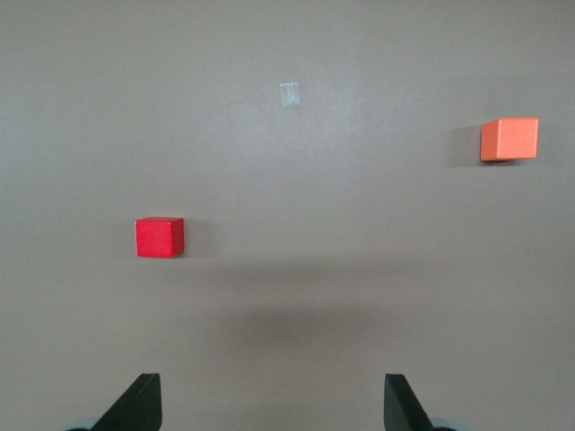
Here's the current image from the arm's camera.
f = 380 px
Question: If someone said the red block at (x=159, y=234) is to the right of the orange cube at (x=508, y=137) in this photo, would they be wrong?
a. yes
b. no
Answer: a

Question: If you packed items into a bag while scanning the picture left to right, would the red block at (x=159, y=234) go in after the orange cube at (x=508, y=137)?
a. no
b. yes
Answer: a

